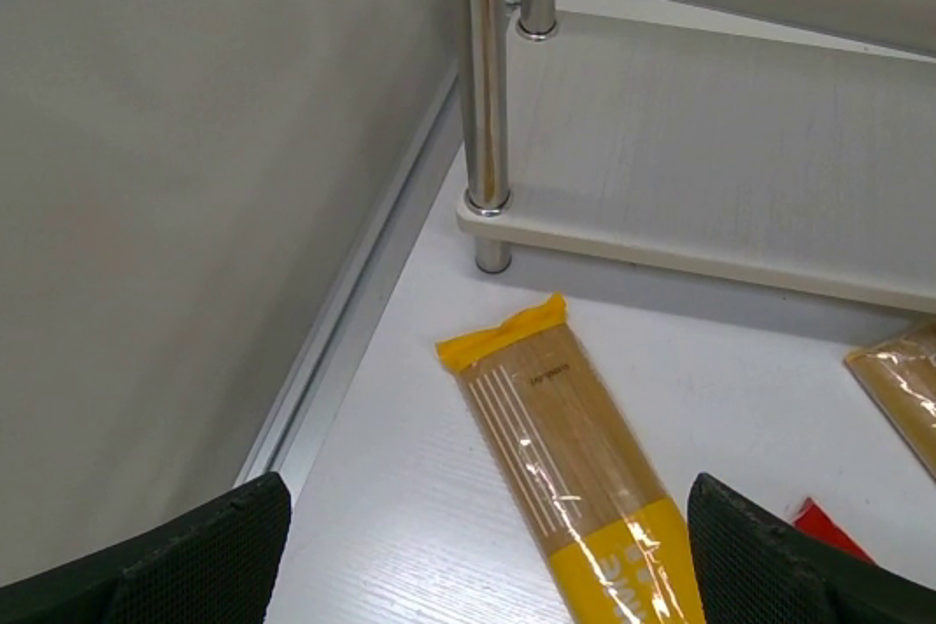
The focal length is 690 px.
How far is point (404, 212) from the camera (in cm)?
52.1
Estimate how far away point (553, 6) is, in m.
0.47
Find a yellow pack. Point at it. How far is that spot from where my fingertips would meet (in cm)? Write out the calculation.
Where the fingertips would meet: pixel (483, 483), depth ≈ 14.9 cm
Yellow pack: pixel (582, 524), depth ≈ 39.3 cm
Forward = object depth − fingertip depth = 39.3 − 14.9 = 24.4 cm
Right of the fingertips ≈ 4.6 cm
Down from the fingertips ≈ 5.1 cm
Distance = √(forward² + right² + down²) = √(24.4² + 4.6² + 5.1²) = 25.3 cm
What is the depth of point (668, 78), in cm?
47.0
